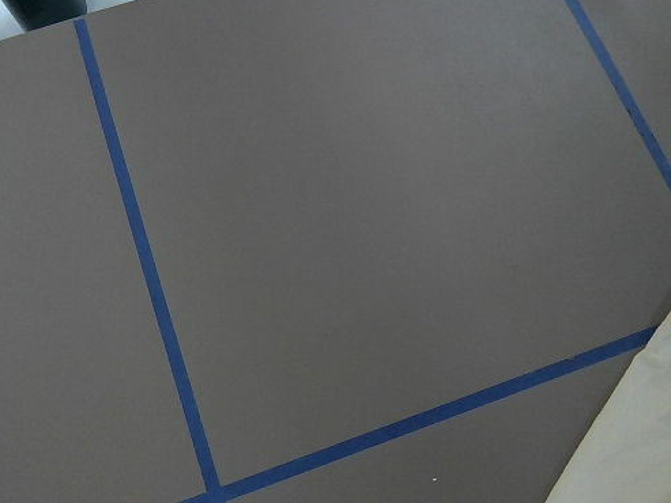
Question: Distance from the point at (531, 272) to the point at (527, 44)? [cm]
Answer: 19.6

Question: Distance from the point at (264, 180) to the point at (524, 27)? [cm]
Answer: 25.5

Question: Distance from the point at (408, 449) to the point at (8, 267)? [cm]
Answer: 32.2

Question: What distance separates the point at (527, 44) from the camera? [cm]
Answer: 53.2

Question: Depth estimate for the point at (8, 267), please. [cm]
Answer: 46.5

